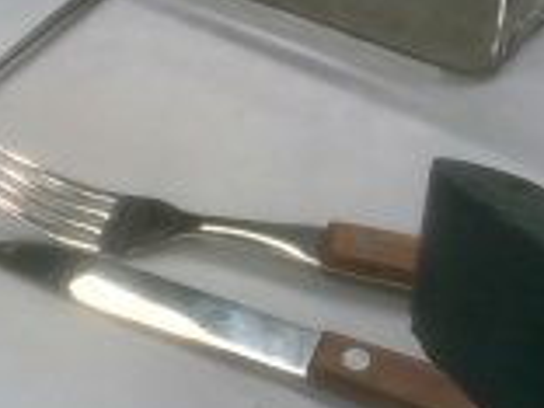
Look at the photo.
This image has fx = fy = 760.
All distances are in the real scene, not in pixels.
What's the spatial distance between the point at (217, 301) and the point at (437, 259)?
Answer:
108mm
I need to know which of the point at (210, 141) and the point at (378, 364) is farther from the camera.
Answer:
the point at (210, 141)
Roughly how far is the point at (378, 364) from the point at (385, 200) in the actual scene?
Answer:
60mm
Which object, the point at (437, 259) or the point at (385, 200), has more distance to the camera?
Answer:
the point at (385, 200)
Estimate the distance from the camera to the point at (245, 367).
Answer:
195mm
distance from camera to the point at (217, 301)?
Answer:
204mm
Next, the distance between the point at (245, 367) and the point at (210, 141).
Answer:
84mm
